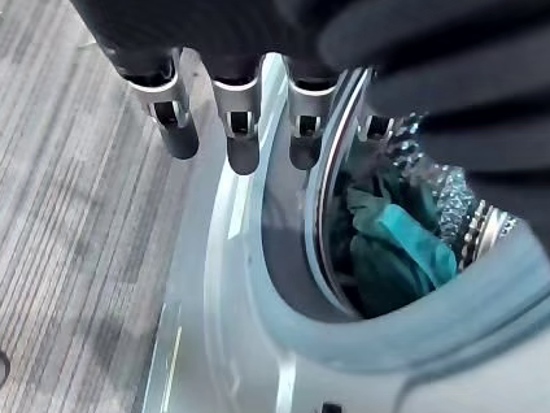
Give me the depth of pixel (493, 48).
Close to 57 millimetres.

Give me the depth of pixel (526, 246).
Close to 132 millimetres.

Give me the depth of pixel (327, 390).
Close to 213 millimetres.

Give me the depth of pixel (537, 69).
Close to 55 millimetres.

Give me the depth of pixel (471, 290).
Close to 148 millimetres.

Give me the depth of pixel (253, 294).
Close to 337 millimetres.

